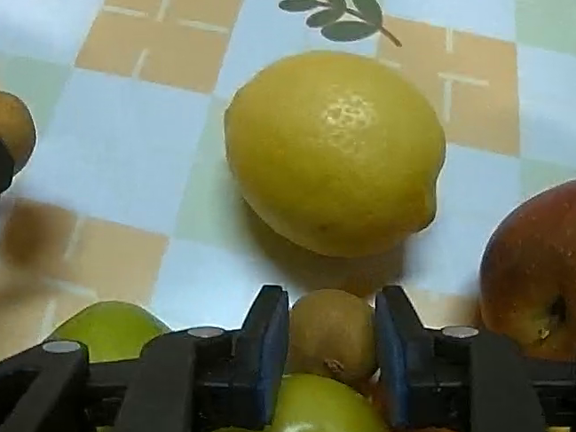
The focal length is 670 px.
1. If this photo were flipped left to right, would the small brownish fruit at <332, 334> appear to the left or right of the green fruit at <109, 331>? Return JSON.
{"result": "left"}
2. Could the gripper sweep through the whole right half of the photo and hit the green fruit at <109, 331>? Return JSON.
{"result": "no"}
